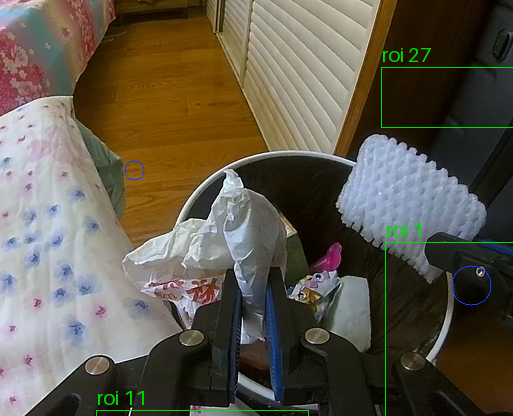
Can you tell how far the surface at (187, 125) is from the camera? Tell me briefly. The surface at (187, 125) sits about 1020 mm away.
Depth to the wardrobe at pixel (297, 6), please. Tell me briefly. 612 mm, roughly.
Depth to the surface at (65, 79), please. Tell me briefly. 770 mm from the camera.
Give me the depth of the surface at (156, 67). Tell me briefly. Approximately 1276 mm.
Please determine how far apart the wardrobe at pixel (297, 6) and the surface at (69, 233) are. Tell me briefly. Just about 688 mm.
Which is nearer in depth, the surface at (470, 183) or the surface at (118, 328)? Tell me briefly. The surface at (118, 328) is closer.
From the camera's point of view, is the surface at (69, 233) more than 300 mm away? Nope.
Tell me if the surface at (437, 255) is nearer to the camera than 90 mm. Nope.
